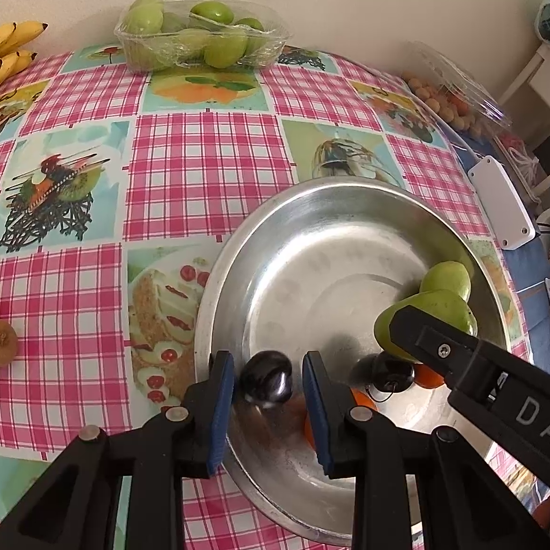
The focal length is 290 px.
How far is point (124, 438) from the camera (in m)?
0.069
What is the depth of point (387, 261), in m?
0.205
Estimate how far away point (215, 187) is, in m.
0.194
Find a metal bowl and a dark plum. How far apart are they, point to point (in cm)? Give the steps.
Metal bowl: at (220, 292), depth ≈ 13.4 cm
Dark plum: at (266, 378), depth ≈ 12.3 cm
Gap across the image ≈ 4.3 cm
Depth gap = 13.4 - 12.3 = 1.1 cm
Total distance = √(gap across the image² + depth gap²) = √(4.3² + 1.1²) = 4.4 cm
